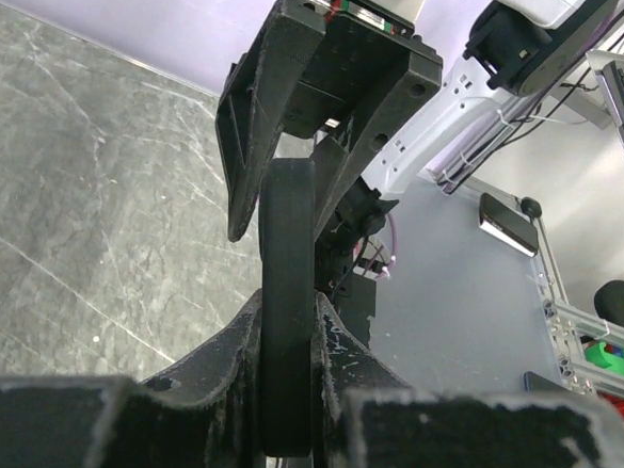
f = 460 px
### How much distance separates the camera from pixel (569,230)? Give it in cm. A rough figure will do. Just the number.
137

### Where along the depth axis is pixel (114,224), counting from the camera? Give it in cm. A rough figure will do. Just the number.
59

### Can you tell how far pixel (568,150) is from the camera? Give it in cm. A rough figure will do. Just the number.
114

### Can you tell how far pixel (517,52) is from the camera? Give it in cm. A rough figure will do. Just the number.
48

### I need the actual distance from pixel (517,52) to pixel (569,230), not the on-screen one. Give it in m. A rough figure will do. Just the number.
1.07

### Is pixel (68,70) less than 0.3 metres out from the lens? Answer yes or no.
No

